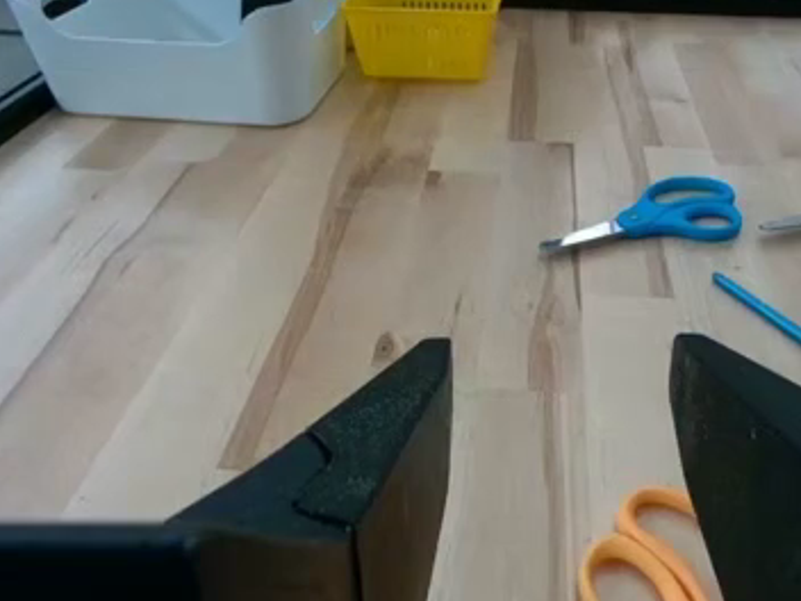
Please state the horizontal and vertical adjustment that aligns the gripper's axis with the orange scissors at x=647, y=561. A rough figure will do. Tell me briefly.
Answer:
Go 0.04 m right and 0.12 m down.
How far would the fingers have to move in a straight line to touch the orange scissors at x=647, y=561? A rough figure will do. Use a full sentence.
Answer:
The straight-line distance between the gripper tips and the orange scissors at x=647, y=561 is 0.15 m.
